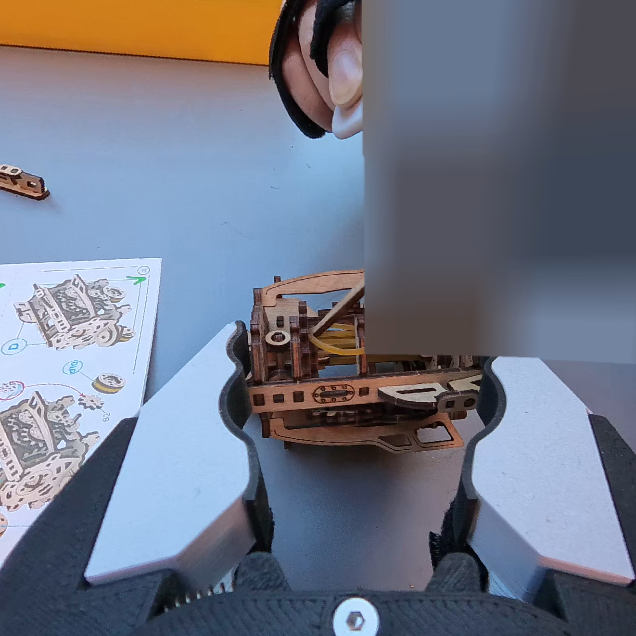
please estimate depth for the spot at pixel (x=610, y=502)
60 millimeters
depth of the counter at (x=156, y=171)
296 millimeters
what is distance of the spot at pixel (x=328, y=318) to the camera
142 millimeters
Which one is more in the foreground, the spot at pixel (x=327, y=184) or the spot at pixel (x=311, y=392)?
the spot at pixel (x=311, y=392)
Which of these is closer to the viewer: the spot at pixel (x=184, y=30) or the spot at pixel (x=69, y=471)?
the spot at pixel (x=69, y=471)
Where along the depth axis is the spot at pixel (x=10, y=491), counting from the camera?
161 millimeters
